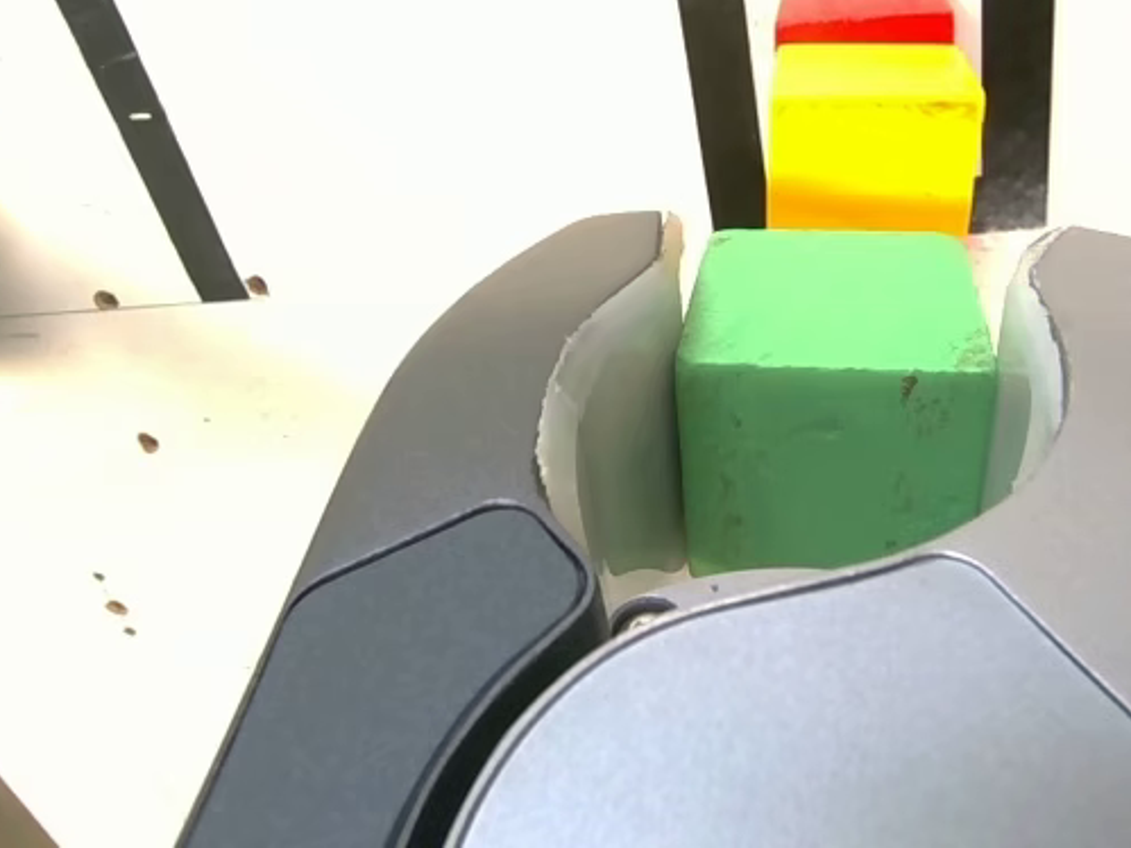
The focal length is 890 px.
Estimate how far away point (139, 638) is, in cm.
43.1
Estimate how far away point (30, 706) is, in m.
0.479
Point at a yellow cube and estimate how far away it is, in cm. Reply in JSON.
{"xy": [876, 132], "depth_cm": 16.8}
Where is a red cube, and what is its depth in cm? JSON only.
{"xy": [876, 10], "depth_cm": 20.4}
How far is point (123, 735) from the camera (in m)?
0.481
